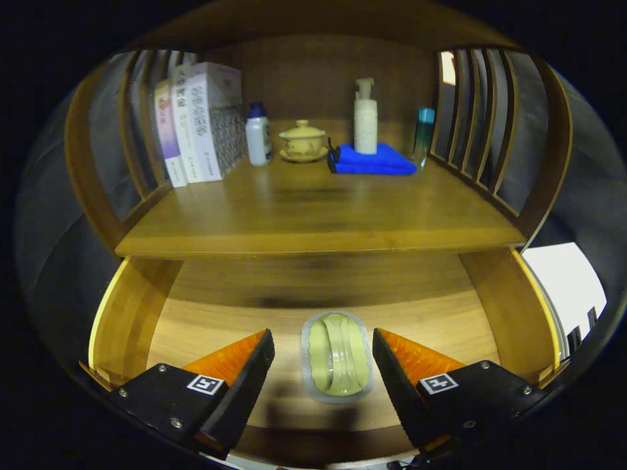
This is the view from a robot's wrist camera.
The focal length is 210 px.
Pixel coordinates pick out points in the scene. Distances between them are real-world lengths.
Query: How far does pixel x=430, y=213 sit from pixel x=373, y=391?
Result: 23.9 centimeters
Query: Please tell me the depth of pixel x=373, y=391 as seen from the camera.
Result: 15.9 centimeters or so.
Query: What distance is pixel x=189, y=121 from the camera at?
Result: Around 23.7 centimeters.
